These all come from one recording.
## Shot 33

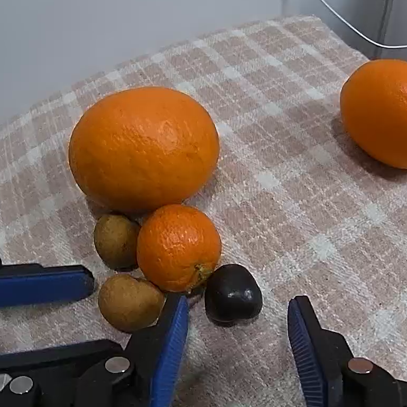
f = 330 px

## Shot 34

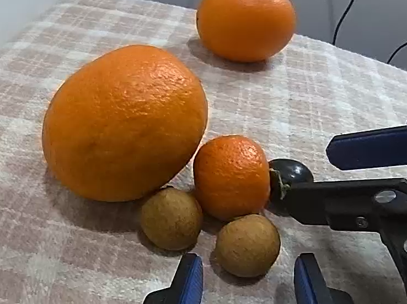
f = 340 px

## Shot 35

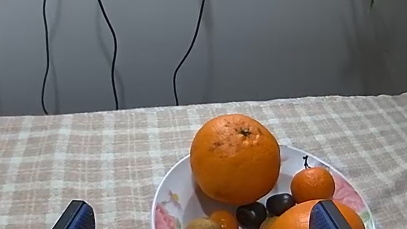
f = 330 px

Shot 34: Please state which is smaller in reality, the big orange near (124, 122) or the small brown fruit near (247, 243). small brown fruit
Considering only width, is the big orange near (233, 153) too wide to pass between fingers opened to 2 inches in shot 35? yes
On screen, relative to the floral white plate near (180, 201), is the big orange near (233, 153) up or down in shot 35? up
